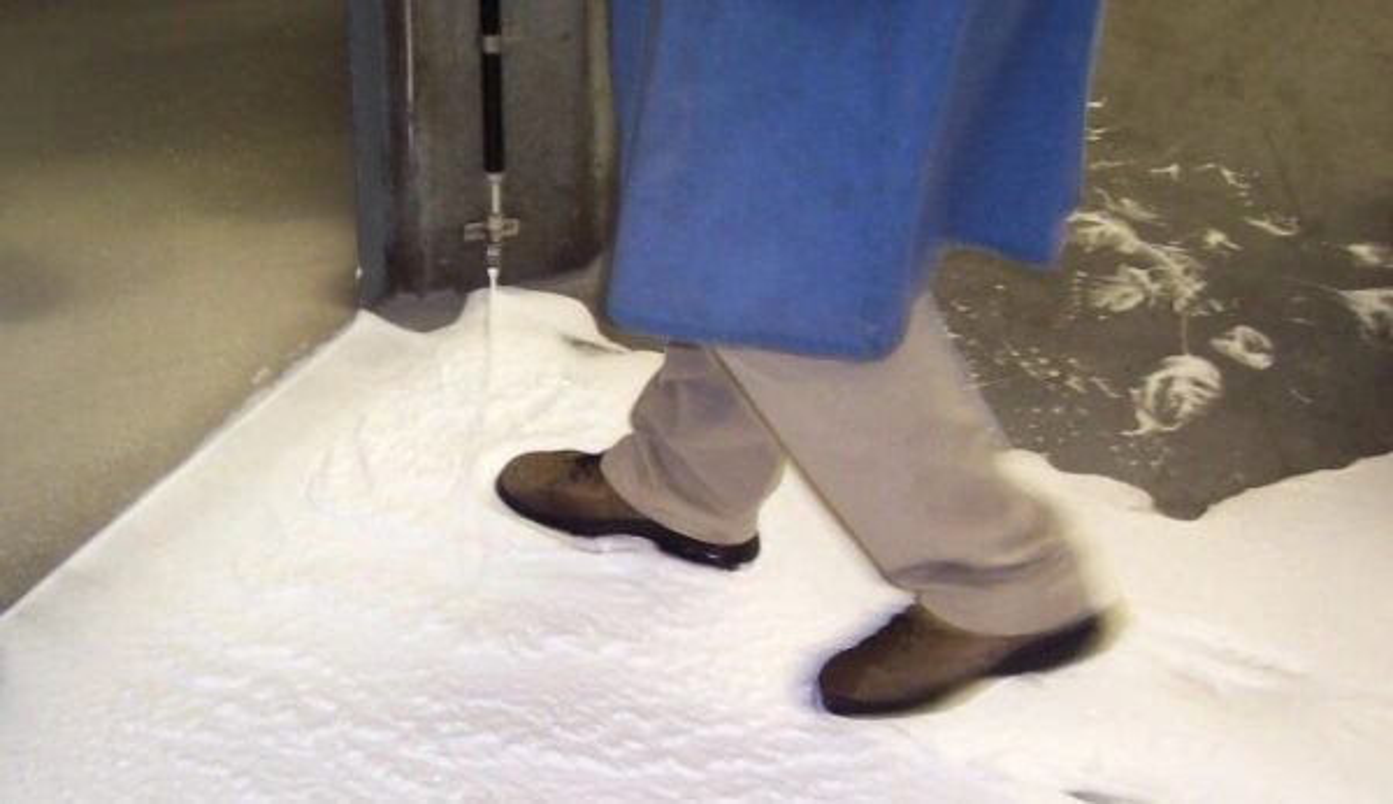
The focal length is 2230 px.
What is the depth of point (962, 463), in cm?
197.4
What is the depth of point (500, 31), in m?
2.550
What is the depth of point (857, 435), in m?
1.948
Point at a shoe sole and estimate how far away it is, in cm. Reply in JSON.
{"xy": [1004, 668], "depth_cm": 215.0}
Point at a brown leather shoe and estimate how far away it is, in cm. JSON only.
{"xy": [939, 663], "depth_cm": 213.6}
